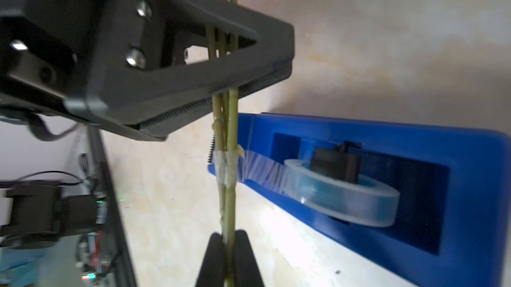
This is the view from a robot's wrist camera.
### Distance from the end of the fingers to the tape @ <339, 197>, please.
Approx. 0.048 meters

### How far away does the dispenser @ <447, 255> sit from the point where this was shot?
Approx. 0.082 meters

### how far left-right is the dispenser @ <447, 255> relative to the hand
0.076 meters to the right

